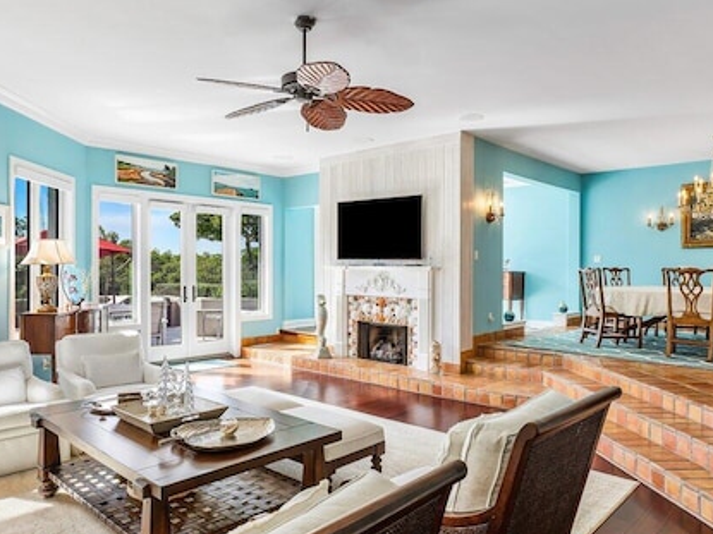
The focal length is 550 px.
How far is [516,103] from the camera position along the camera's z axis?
5048 millimetres

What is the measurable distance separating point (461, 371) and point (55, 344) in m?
4.07

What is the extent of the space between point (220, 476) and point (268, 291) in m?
6.26

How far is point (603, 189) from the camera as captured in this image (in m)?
8.56

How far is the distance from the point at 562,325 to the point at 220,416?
6824 mm

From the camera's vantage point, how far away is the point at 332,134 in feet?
20.6

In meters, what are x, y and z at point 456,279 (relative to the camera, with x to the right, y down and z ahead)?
(1.11, 0.13, 6.17)

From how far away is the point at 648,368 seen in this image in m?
5.22

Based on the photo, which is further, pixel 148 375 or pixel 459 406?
pixel 459 406

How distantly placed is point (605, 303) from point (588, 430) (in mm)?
5023

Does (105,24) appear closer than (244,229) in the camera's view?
Yes

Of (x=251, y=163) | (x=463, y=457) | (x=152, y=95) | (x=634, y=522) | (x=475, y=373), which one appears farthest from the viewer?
(x=251, y=163)

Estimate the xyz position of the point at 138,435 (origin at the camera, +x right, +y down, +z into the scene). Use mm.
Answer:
(-1140, 880, 2869)

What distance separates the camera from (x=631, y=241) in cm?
832

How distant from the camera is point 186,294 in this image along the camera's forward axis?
767cm

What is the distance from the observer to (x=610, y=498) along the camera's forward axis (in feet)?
10.9

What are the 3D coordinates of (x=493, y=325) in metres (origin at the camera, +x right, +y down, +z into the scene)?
(1.68, 0.71, 6.77)

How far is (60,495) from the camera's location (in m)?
3.22

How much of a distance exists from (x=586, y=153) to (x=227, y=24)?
542cm

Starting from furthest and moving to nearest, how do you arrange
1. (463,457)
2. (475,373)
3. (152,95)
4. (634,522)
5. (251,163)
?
(251,163) > (475,373) > (152,95) > (634,522) > (463,457)

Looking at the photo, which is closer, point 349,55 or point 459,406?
point 349,55

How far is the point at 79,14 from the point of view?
3.26 meters

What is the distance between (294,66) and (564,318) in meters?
6.34
